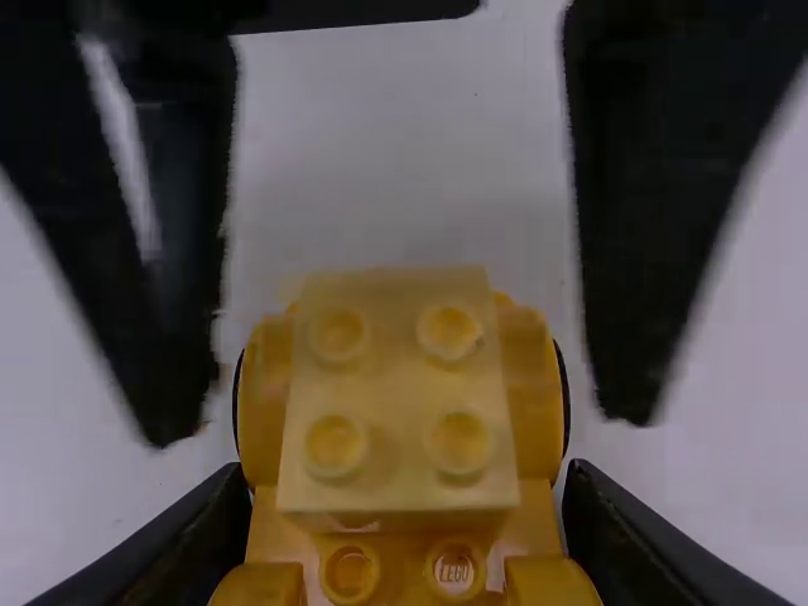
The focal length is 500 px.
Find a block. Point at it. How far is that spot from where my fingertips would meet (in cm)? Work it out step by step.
Where the fingertips would meet: pixel (409, 490), depth: about 9.5 cm
Block: pixel (399, 434), depth: about 7.0 cm
Forward = object depth - fingertip depth = 7.0 - 9.5 = -2.5 cm
Right of the fingertips: about -0.2 cm
Down from the fingertips: about -1.7 cm
Total distance = sqrt(forward^2 + right^2 + down^2) = sqrt((-2.5)^2 + (-0.2)^2 + (-1.7)^2) = 3.0 cm
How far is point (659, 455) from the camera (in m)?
0.110
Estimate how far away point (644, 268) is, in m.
0.061
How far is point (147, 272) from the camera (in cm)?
6.3
